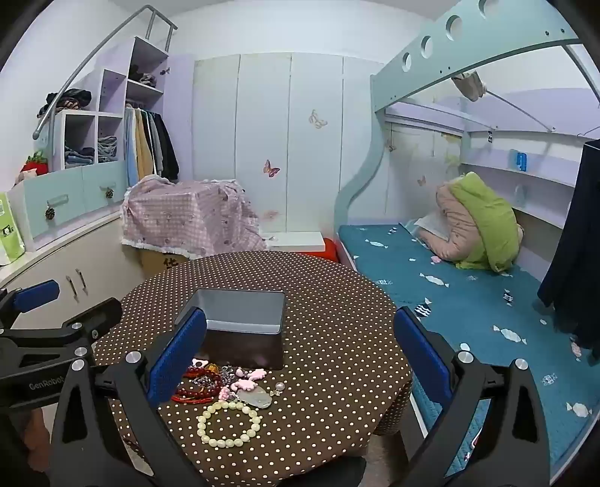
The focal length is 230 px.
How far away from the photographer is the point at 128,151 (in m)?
1.000

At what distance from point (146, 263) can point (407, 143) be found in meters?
1.992

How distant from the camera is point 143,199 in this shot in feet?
3.220

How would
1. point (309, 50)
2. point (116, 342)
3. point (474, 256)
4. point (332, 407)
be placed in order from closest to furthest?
1. point (332, 407)
2. point (116, 342)
3. point (474, 256)
4. point (309, 50)

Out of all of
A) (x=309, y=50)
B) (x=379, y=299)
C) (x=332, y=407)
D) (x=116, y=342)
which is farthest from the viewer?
(x=309, y=50)

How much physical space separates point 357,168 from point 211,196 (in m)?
1.070

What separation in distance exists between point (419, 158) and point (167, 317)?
1.904 metres

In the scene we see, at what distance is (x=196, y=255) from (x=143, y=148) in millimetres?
778

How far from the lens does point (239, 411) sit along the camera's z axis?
205 millimetres

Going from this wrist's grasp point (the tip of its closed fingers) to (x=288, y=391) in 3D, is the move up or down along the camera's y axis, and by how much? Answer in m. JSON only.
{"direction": "down", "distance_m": 0.141}

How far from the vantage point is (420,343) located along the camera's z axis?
0.080 meters

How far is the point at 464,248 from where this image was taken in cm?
104.6

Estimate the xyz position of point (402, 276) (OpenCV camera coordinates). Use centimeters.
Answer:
(50.8, 16.0, 105.3)

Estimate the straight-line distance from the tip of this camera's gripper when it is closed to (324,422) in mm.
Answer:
172

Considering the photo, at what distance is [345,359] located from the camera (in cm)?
28.6

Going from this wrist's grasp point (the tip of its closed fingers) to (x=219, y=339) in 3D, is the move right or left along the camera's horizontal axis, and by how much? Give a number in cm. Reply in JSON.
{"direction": "left", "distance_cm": 9.9}

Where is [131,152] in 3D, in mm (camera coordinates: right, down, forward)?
(-977, -531, 1010)

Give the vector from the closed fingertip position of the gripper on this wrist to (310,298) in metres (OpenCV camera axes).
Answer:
(0.019, 0.066, 0.303)

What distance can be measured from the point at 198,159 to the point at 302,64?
3.528 ft

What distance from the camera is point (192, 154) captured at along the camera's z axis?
1.544 metres

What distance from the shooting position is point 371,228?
5.609 ft

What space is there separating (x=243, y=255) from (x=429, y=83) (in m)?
1.023

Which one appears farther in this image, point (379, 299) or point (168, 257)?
point (168, 257)

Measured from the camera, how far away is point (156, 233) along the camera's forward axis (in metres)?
1.029

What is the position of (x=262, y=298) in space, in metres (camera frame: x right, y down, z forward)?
(-0.051, 0.077, 0.314)

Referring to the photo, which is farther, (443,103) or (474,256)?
(443,103)

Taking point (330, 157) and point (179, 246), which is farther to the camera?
point (330, 157)
